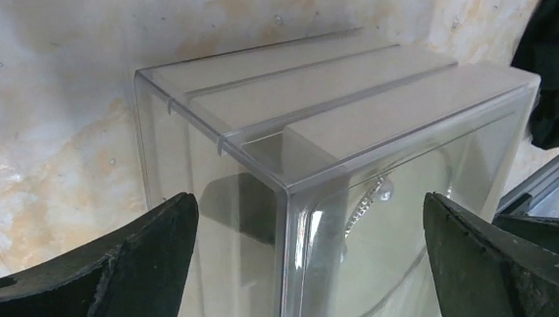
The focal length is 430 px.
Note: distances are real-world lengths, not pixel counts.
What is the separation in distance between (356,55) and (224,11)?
6.9cm

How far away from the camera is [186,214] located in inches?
5.45

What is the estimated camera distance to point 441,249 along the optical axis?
0.125 metres

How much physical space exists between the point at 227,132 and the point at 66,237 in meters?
0.103

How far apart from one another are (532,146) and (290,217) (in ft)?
1.796

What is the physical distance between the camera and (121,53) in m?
0.171

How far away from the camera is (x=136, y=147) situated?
193mm

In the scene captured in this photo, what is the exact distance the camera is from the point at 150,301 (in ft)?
0.358

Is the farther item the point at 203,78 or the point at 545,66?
the point at 545,66

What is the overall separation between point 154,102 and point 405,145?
98 millimetres

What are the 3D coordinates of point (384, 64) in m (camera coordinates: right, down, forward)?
(0.052, -0.046, 0.204)

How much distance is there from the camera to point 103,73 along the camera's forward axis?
0.559 ft

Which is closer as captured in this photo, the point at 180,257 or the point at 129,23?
the point at 180,257

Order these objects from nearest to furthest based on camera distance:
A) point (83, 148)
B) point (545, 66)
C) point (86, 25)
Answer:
point (86, 25) < point (83, 148) < point (545, 66)

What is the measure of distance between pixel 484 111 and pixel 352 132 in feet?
0.226

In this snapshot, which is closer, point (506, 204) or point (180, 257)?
point (180, 257)

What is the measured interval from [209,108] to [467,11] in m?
0.250

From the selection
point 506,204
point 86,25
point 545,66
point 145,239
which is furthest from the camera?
point 506,204

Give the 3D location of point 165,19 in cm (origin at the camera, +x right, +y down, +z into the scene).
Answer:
(-4.7, -5.7, 17.5)

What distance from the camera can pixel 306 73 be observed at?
18.6 cm

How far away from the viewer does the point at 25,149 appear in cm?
16.6

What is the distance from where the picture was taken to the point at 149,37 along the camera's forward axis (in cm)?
17.5

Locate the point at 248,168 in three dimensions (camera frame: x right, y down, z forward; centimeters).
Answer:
(-0.9, 0.3, 12.8)
